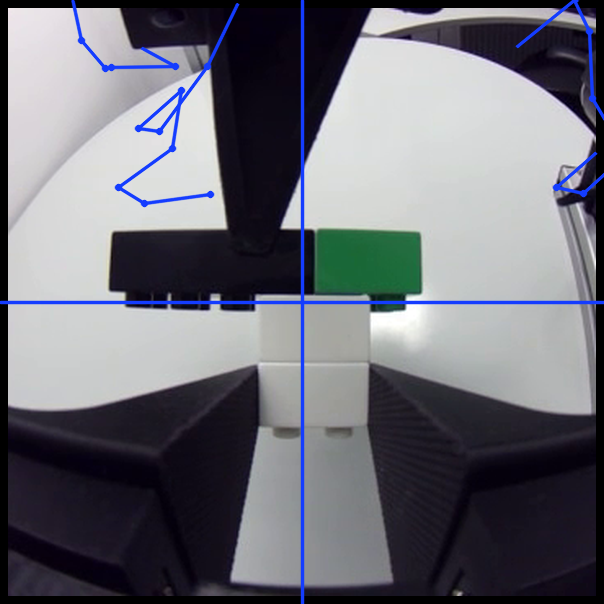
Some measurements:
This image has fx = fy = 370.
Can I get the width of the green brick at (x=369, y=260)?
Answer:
Roughly 1.9 cm.
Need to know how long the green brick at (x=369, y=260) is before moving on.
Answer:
Roughly 3.2 cm.
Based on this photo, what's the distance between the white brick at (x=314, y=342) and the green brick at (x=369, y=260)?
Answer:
Roughly 2.9 cm.
